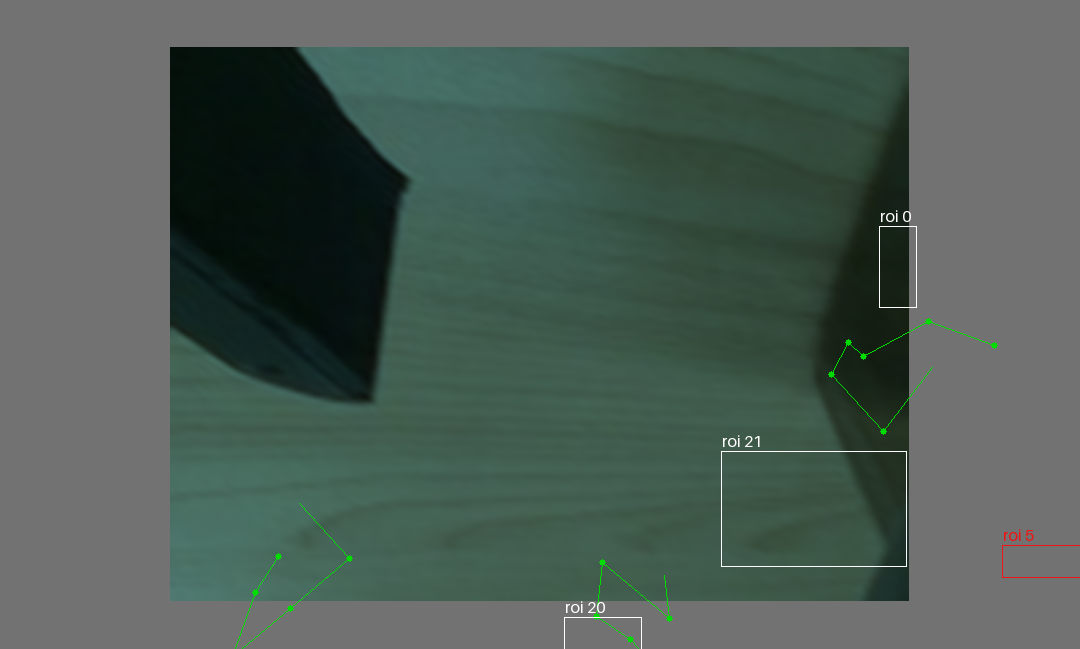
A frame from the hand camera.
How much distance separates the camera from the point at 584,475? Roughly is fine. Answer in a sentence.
From the viewpoint of this photo, the point at 584,475 is 26 centimeters away.
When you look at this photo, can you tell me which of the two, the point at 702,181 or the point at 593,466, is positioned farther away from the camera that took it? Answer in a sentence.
Of the pair the point at 702,181 and the point at 593,466, the one farther out is the point at 593,466.
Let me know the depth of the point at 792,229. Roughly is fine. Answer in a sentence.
The distance between the lens and the point at 792,229 is 23 centimeters.
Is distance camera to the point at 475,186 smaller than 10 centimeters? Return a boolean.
False
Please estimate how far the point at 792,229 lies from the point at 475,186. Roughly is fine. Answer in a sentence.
The distance of the point at 792,229 from the point at 475,186 is about 7 centimeters.
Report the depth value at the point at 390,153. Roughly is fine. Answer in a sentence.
The distance between the lens and the point at 390,153 is 21 centimeters.
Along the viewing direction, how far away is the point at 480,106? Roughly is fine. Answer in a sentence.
From the look of it, the point at 480,106 is 21 centimeters from the camera.
